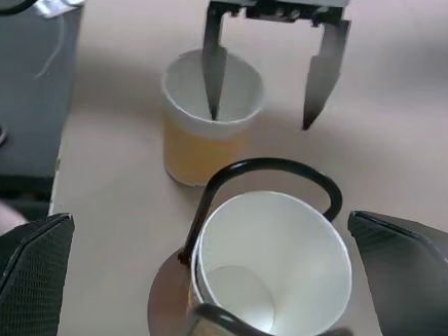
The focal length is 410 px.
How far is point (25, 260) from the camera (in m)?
0.072
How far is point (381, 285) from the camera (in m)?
0.088
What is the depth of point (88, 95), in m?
0.368
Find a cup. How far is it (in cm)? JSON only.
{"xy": [200, 146], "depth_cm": 27.4}
